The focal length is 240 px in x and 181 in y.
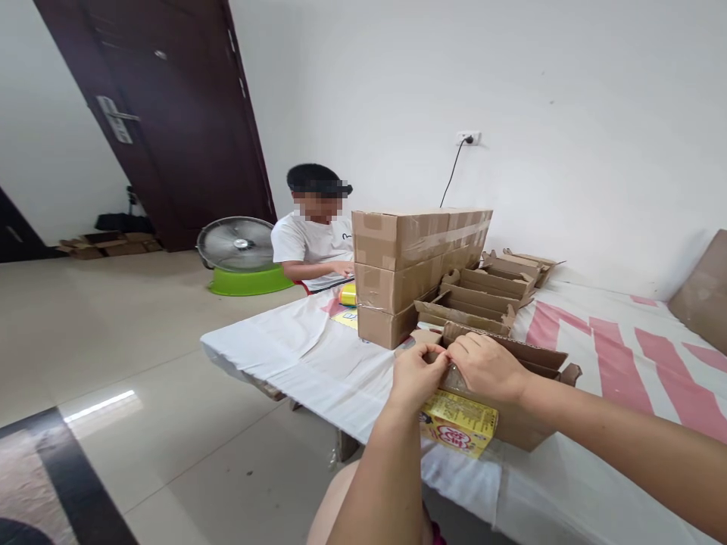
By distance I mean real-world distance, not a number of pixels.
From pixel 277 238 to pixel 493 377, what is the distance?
1.056 metres

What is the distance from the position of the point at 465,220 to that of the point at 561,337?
555 millimetres

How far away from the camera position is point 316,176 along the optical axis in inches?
41.66

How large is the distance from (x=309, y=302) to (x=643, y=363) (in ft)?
3.327

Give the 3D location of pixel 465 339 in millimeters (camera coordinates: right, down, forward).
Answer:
(146, 130, 317)

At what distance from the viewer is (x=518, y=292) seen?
2.015 feet

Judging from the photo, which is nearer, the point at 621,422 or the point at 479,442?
the point at 621,422

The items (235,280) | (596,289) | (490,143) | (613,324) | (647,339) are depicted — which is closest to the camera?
(647,339)

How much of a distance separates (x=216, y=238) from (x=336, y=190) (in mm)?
1342

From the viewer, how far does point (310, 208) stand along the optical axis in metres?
1.110

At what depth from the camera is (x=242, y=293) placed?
2.112 meters

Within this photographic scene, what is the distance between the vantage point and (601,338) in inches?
22.07

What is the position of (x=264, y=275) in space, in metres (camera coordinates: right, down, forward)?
(-0.677, 0.032, 1.980)

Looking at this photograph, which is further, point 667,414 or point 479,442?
point 667,414

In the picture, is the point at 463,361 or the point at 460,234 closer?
the point at 463,361

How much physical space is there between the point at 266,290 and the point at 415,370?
183.6 cm

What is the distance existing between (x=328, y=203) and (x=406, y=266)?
734 mm

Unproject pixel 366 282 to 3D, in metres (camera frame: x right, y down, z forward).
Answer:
(0.009, 0.030, 0.547)

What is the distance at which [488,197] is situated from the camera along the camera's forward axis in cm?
115.5

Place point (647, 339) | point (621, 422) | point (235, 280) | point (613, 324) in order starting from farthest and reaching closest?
1. point (235, 280)
2. point (613, 324)
3. point (647, 339)
4. point (621, 422)

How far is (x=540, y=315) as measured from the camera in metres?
0.707

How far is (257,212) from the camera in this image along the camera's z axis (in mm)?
2457

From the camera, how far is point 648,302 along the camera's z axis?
777 mm
